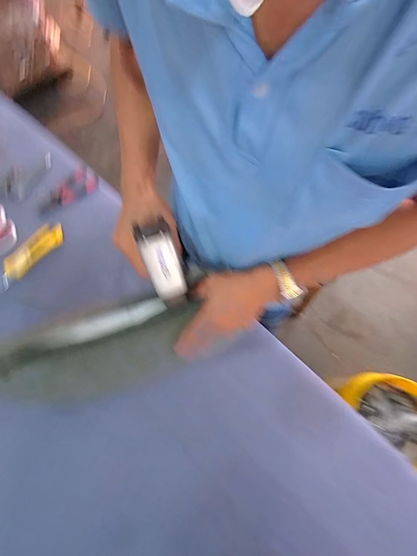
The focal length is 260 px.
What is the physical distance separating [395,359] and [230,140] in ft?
4.916

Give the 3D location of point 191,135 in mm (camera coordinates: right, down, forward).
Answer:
(-16, -137, 254)

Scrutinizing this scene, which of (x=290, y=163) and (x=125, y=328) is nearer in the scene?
(x=290, y=163)

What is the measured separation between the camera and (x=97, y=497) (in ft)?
1.354

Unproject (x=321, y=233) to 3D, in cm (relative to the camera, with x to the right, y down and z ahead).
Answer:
(12.0, -4.7, 27.9)

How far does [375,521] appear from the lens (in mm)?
496

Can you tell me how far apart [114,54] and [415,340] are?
1.720 meters

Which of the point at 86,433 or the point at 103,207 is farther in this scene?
the point at 103,207

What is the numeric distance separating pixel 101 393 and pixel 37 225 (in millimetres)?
414

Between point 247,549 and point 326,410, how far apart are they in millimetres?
287

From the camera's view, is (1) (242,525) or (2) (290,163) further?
(1) (242,525)

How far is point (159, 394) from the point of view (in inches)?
19.06

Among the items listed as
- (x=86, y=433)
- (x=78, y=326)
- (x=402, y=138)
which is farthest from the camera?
(x=86, y=433)

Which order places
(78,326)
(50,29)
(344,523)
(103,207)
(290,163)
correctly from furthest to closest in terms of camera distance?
1. (50,29)
2. (103,207)
3. (344,523)
4. (78,326)
5. (290,163)

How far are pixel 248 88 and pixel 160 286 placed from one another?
0.226m

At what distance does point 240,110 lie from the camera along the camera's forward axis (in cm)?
19.2

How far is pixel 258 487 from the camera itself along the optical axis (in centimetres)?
50.5

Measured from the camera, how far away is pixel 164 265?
0.316m

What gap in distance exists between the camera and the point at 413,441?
0.879 m

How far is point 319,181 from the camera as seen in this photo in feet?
0.659

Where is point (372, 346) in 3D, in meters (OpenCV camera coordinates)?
(0.814, 0.343, 1.308)

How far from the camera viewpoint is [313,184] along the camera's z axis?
20.5 centimetres

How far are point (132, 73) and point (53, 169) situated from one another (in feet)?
1.486
